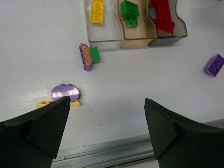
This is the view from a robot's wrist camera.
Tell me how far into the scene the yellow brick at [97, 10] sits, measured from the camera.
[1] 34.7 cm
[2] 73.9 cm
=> [1]
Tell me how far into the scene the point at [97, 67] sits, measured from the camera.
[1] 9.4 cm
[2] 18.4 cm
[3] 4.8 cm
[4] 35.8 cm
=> [4]
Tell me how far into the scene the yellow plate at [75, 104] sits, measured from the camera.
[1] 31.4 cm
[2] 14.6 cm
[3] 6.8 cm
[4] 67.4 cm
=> [1]
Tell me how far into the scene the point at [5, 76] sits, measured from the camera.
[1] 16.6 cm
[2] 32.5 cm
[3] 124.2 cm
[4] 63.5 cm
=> [2]
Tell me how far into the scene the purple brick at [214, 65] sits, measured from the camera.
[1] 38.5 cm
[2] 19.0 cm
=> [1]
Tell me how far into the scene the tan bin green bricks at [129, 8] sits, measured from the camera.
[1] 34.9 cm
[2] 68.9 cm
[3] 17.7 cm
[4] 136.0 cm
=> [1]
